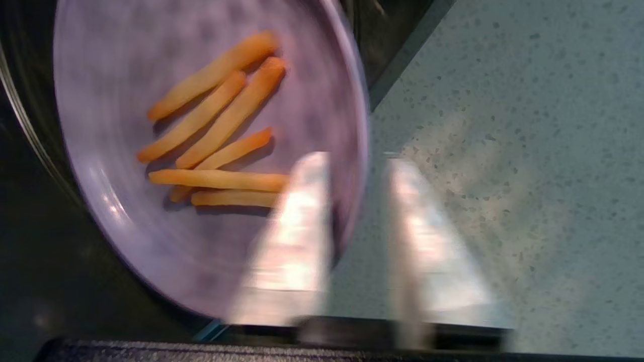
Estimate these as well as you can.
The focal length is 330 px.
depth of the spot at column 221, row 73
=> 16.3 centimeters
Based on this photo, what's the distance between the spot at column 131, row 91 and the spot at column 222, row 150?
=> 6.3 centimeters
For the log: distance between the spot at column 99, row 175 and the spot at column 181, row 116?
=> 5.8 centimeters
